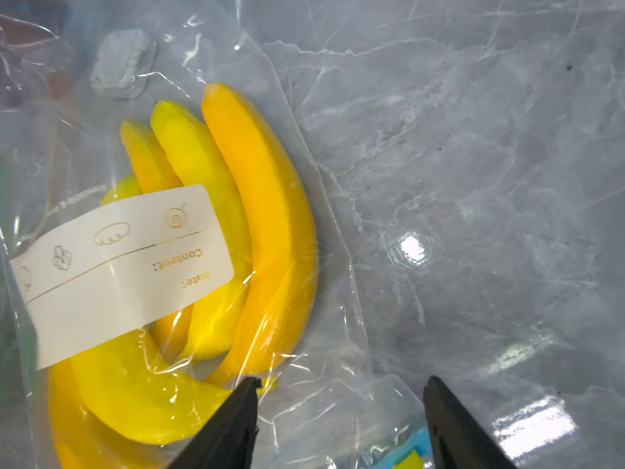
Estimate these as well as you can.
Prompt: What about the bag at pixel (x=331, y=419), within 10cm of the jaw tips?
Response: Yes

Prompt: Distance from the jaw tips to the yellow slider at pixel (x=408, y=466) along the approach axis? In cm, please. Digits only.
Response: 1.0

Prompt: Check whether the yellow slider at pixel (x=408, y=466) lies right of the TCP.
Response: Yes

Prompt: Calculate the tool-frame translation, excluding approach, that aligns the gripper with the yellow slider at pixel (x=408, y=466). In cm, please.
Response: right by 3.2, down by 6.6

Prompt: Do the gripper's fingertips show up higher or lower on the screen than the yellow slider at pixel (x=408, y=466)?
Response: Higher

